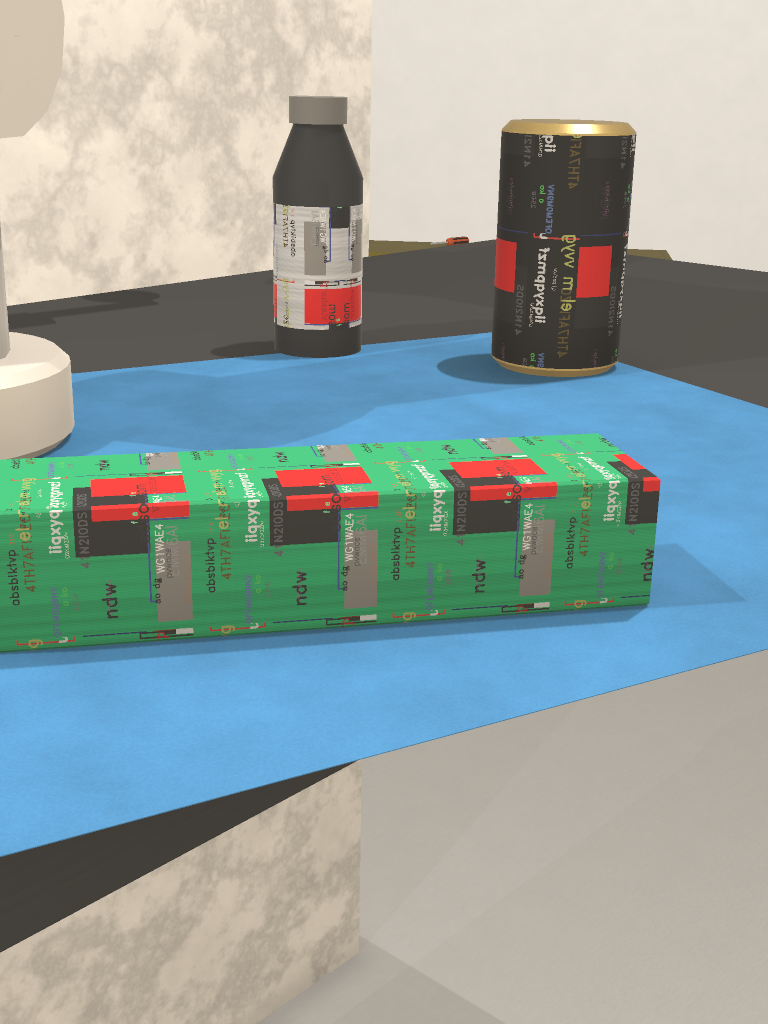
distance from camera to point x=384, y=623? [cm]
Answer: 35.8 cm
Is it more than 100 cm from the camera to the can located at x=561, y=245? Yes or no?
Answer: no
Between the can located at x=561, y=245 and the bottle located at x=317, y=234, what's the distance? [cm]
Answer: 12.6 cm
What's the z-distance of the bottle located at x=317, y=234 from the camera? [cm]
Answer: 65.9 cm
I want to know how far point x=319, y=278 is from the camera. [cm]
Answer: 66.6 cm
Point x=348, y=354 nearer to the lens than point x=25, y=646? Yes or no?
Answer: no
From this vantage point, how far off is point x=363, y=469? [cm]
Answer: 36.3 cm
Between point x=128, y=53 and point x=497, y=262, what's closest to the camera?
Answer: point x=497, y=262
